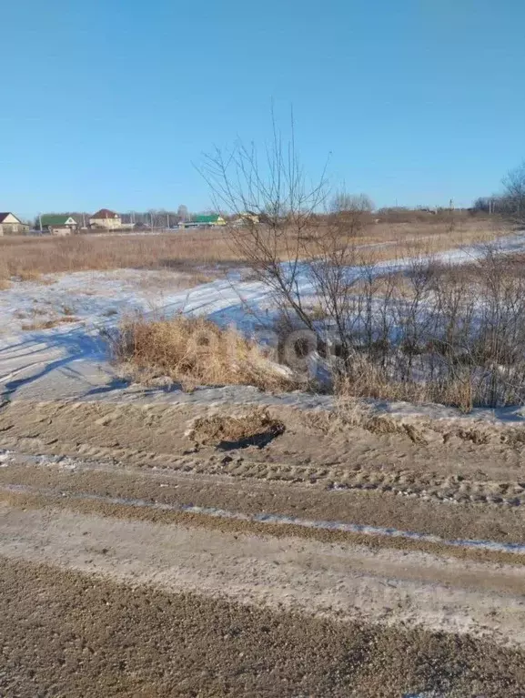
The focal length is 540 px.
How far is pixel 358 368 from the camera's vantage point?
6.73 m

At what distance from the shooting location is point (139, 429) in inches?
192

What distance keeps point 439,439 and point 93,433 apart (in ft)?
9.87

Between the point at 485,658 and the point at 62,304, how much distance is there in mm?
14975

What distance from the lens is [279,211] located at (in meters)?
7.71

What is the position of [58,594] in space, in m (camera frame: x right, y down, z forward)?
(-1.04, 1.26, 2.75)

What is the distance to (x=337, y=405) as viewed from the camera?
16.0 feet

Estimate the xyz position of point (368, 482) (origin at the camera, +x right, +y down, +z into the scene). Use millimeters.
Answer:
(752, 945, 3799)

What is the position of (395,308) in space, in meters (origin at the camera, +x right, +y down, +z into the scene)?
(1.97, -0.61, 7.96)

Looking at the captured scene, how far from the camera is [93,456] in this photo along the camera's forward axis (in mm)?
4395

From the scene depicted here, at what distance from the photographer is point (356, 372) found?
6.58 metres

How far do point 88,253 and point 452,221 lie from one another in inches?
890

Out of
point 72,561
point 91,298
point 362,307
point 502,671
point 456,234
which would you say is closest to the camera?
point 502,671

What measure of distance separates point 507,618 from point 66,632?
2032 millimetres

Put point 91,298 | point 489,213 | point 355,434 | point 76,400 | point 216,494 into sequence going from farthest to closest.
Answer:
point 489,213 → point 91,298 → point 76,400 → point 355,434 → point 216,494

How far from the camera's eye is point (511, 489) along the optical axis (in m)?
3.66

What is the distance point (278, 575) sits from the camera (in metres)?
2.82

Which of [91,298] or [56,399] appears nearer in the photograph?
[56,399]

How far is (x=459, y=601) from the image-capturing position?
2592 millimetres

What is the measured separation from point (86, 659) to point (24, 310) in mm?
13422

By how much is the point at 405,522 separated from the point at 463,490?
64 centimetres

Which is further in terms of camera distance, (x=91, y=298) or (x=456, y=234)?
(x=91, y=298)

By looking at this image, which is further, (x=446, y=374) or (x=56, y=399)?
(x=446, y=374)
